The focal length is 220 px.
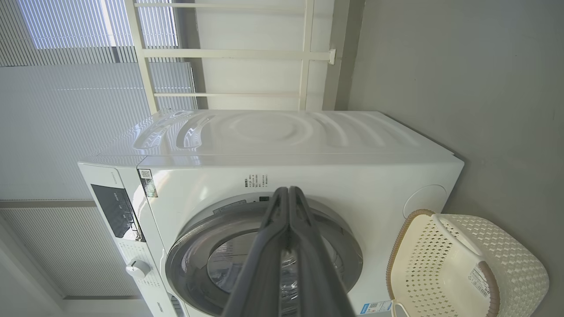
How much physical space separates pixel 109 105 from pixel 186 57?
0.515 meters

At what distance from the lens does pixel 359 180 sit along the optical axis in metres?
0.429

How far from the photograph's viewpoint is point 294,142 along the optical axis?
1.614 ft

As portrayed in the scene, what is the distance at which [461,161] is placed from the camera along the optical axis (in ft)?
1.442

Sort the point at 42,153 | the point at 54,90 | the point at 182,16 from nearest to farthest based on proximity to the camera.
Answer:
the point at 182,16, the point at 54,90, the point at 42,153

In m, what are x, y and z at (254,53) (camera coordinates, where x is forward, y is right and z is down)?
(0.970, -0.126, -0.466)

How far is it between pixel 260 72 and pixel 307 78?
0.226 m

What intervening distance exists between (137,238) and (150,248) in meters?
0.036

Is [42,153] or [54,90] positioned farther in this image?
[42,153]

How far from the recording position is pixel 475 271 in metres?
0.426

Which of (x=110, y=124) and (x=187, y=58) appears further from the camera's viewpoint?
(x=110, y=124)

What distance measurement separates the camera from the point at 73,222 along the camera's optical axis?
1454 millimetres

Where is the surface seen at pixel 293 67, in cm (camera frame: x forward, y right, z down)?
(103.3, 5.7, -42.9)

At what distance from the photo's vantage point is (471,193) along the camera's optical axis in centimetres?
44.1

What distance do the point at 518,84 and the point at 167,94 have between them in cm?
111.0

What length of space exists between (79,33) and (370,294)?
1583mm

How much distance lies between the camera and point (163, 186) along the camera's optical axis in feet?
1.335

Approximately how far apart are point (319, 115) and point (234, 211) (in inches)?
15.81

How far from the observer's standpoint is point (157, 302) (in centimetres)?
59.5

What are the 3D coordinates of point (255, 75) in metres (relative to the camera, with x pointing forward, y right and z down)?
(1.035, -0.127, -0.392)

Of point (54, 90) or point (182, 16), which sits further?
point (54, 90)

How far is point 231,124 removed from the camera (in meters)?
0.573

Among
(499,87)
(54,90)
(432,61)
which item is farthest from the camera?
(54,90)
